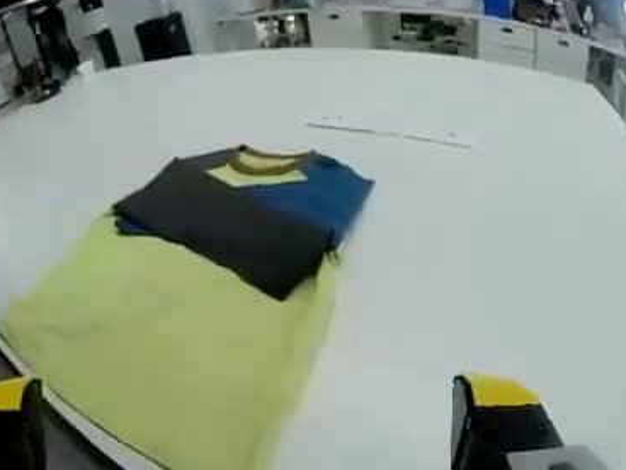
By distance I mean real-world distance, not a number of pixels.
Give me the direct distance from the spot at pixel 546,183 to the spot at pixel 404,283. No need to be exact. Write numbers in words.
three hundred two millimetres

How much distance separates the camera from the spot at pixel 480,160? No need to be exact. Write numbers in words.
four hundred ninety-five millimetres

how far away is the spot at pixel 315,390 from the camera in this shot
No need to be exact. Write numbers in words.
two hundred sixty-four millimetres

In terms of distance from the camera, does the spot at pixel 369,108 exceed the spot at pixel 404,283?
yes

closest to cam between the spot at pixel 334,0 and the spot at pixel 546,183?
the spot at pixel 546,183

Less than 1000 millimetres between the lens and the spot at pixel 187,130?
yes

